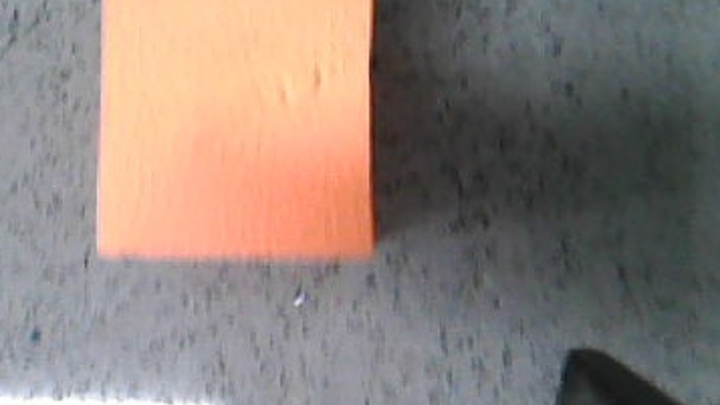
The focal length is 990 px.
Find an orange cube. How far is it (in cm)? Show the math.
Position in the image: (234, 146)
Endpoints: (101, 114), (370, 114)
Size in pixels = 370 - 101 = 269 px
True size: about 5.9 cm
Depth = focal length * true size / size in pixels = 990 * 5.9 / 269 = 21.7 cm
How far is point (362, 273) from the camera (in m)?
0.270
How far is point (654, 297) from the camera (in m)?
0.262
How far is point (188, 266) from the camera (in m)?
0.275
